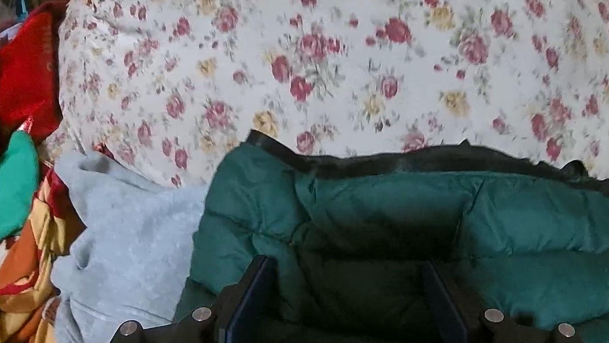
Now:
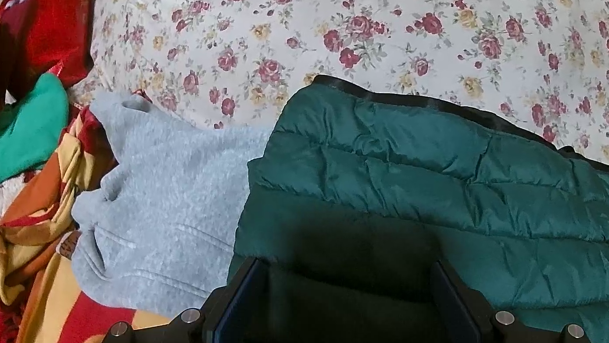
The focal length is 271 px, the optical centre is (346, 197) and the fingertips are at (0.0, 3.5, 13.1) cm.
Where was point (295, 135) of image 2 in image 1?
[221, 218]
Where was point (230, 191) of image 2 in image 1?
[181, 264]
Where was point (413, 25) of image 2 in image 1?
[374, 36]
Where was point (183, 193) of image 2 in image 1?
[140, 263]
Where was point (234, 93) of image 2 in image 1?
[185, 143]
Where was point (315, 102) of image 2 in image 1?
[245, 173]
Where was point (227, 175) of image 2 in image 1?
[177, 245]
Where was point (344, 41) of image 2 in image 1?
[293, 69]
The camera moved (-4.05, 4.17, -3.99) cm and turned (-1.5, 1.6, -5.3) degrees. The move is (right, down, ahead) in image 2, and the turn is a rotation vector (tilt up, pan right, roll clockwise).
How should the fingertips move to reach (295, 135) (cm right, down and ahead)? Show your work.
In image 1: (221, 218)
Lens distortion: too large to triangulate
Depth by eye ~ 16.6 cm
Right of the camera = (x - centre x) * depth / focal length = (295 - 346) * 16.6 / 271 = -3.1 cm
Down from the camera = (y - centre y) * depth / focal length = (135 - 197) * 16.6 / 271 = -3.8 cm
Offset = (right, down, depth) - fingertips = (-3.1, -3.8, 16.6) - (0.0, 3.5, 13.1) = (-3.1, -7.3, 3.5) cm
Between the fingers? no
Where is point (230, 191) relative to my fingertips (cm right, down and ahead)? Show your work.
In image 1: (181, 264)
Lens distortion: too large to triangulate
Depth by eye ~ 21.8 cm
Right of the camera ~ -10.0 cm
Down from the camera ~ -0.5 cm
Offset = (right, down, depth) - fingertips = (-10.0, -0.5, 21.8) - (0.0, 3.5, 13.1) = (-10.0, -4.0, 8.7) cm
Between the fingers? no
